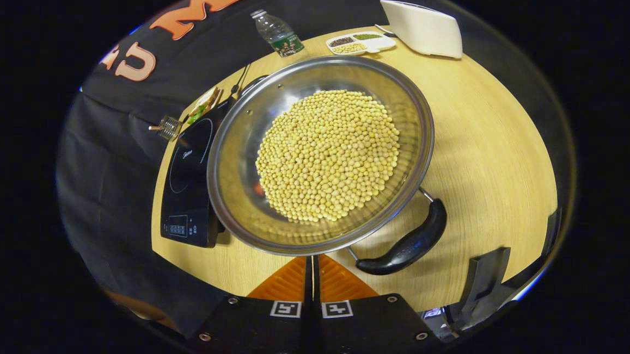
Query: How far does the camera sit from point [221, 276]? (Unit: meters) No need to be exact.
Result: 0.21 m
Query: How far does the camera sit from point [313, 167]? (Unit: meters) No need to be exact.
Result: 0.19 m
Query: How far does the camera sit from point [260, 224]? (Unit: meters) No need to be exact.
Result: 0.16 m
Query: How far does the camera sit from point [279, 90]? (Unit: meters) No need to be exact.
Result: 0.23 m
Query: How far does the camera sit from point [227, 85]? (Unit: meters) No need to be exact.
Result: 0.49 m
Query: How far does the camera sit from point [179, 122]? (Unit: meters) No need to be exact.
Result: 0.52 m
